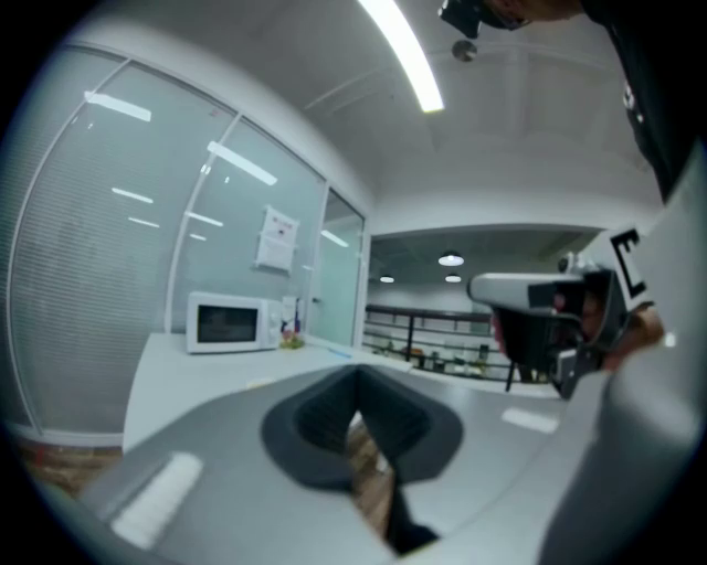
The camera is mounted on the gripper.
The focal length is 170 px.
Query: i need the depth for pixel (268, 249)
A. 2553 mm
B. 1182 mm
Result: B
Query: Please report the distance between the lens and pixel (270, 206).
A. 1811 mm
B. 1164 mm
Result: B
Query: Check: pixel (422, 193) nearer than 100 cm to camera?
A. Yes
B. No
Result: B
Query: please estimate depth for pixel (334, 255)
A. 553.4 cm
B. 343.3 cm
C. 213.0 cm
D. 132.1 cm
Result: C
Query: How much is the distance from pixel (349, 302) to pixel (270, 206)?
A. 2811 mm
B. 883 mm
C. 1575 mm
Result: C
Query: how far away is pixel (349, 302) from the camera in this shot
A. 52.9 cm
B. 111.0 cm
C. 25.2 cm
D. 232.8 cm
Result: D
